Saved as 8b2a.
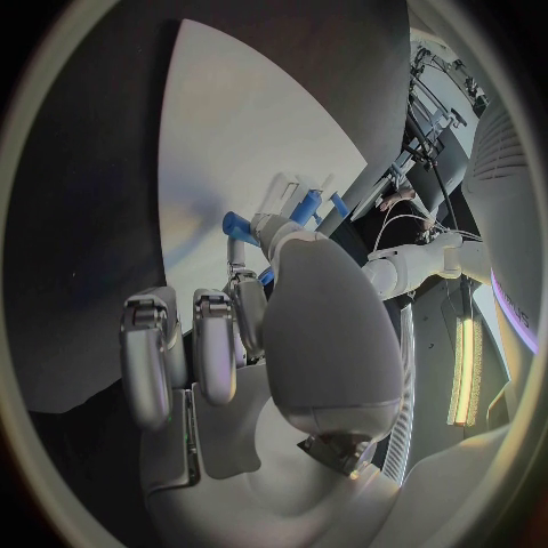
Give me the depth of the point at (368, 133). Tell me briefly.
Approximately 17.8 centimeters.

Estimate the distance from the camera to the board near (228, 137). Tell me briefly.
About 8.0 centimeters.

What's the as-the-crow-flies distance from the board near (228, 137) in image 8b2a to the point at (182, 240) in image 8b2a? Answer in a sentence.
My estimate is 7.7 centimeters.

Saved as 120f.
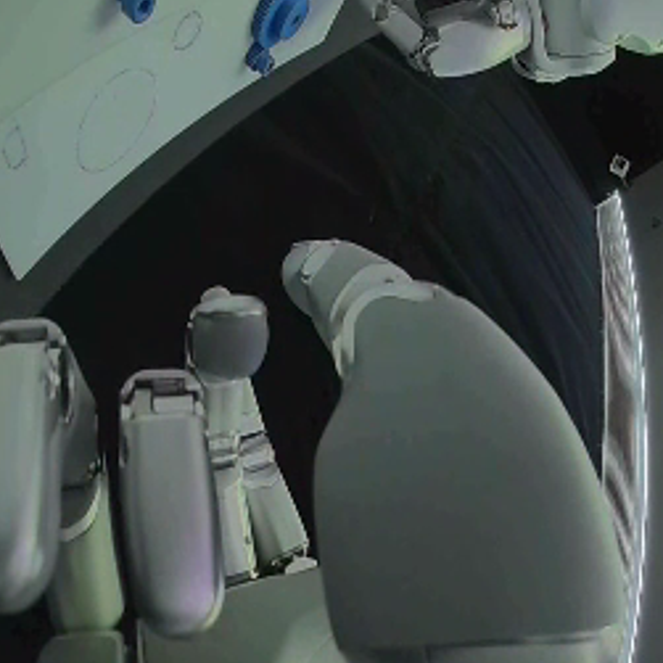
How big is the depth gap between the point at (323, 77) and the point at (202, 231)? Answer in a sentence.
The point at (323, 77) sits 15.1 centimeters further back.

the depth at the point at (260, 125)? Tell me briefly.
Around 42.9 centimeters.

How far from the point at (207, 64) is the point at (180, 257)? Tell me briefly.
About 16.6 centimeters.

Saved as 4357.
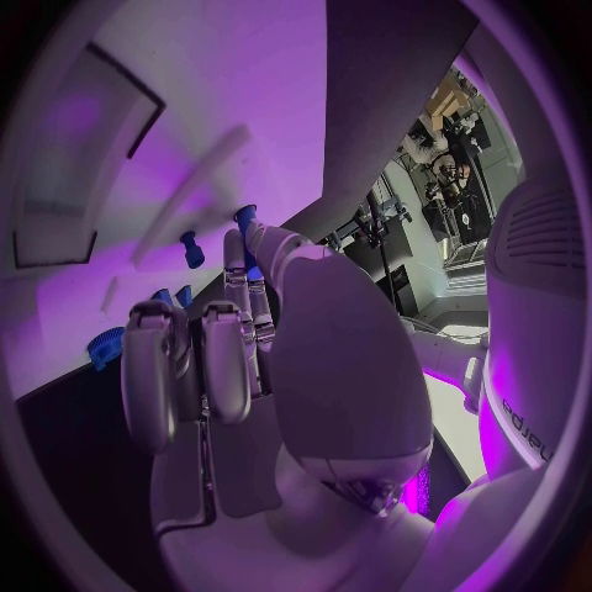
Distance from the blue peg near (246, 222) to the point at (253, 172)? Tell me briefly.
~3.3 centimeters

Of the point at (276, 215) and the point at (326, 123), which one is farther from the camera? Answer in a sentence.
The point at (276, 215) is deeper.

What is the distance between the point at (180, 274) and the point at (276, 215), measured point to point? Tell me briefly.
11.8 centimeters or so.

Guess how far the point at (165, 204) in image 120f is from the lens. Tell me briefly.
33.5 centimeters or so.

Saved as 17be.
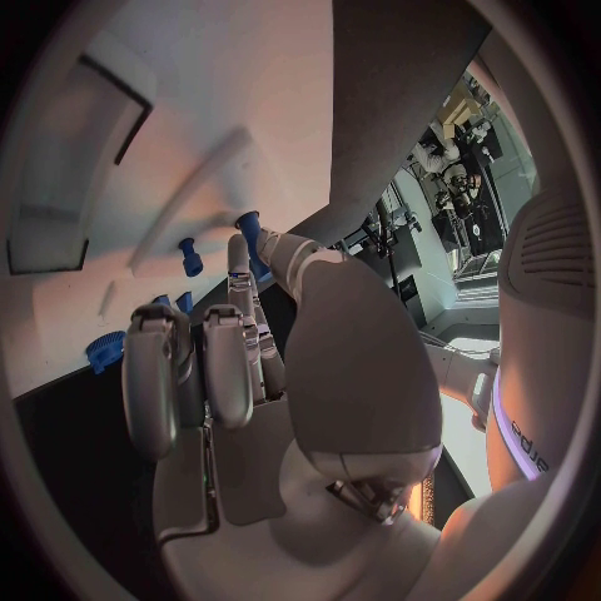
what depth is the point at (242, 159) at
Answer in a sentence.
I'd estimate 7.6 centimeters.

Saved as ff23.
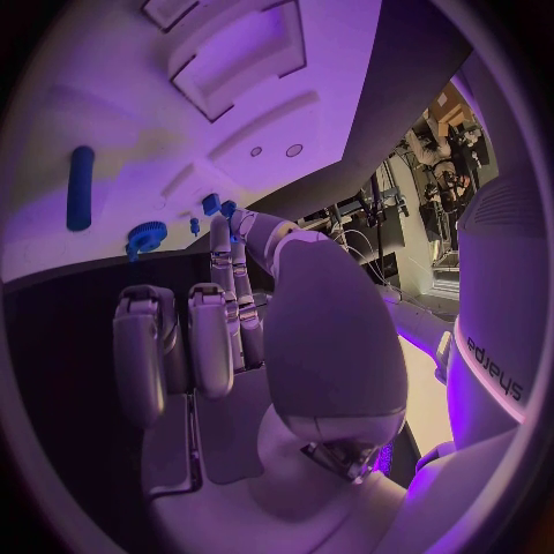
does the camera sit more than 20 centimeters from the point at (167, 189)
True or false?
False

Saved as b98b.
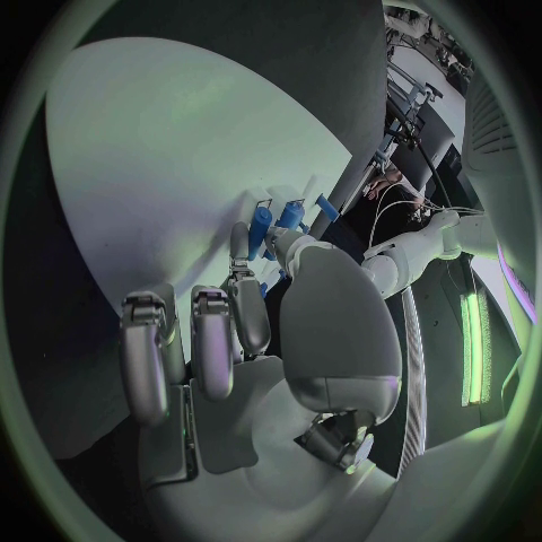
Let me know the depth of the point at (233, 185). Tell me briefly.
Somewhere near 9.8 centimeters.

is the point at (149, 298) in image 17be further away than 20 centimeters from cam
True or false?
False

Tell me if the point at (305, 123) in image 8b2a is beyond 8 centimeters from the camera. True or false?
True

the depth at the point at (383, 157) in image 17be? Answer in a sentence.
It's 16.6 centimeters away.

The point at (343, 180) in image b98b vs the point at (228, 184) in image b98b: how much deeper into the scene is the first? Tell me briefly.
Roughly 24.4 centimeters farther from the camera.

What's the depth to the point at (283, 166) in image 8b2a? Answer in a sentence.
It's roughly 13.3 centimeters from the lens.

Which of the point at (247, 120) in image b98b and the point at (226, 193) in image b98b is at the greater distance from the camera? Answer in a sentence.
It's the point at (226, 193) in image b98b.

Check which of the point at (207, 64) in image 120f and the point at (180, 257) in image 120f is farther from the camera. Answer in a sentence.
The point at (180, 257) in image 120f, it's more distant.

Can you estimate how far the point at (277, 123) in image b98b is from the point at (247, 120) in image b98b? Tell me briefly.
Roughly 2.6 centimeters in a straight line.

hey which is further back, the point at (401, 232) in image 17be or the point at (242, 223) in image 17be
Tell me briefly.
The point at (401, 232) in image 17be, by depth.

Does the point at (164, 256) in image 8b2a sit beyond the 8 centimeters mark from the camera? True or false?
True

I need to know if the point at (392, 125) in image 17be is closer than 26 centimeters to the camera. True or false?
True

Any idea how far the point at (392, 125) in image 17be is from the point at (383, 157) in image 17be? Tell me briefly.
Best guess: 5.6 centimeters.

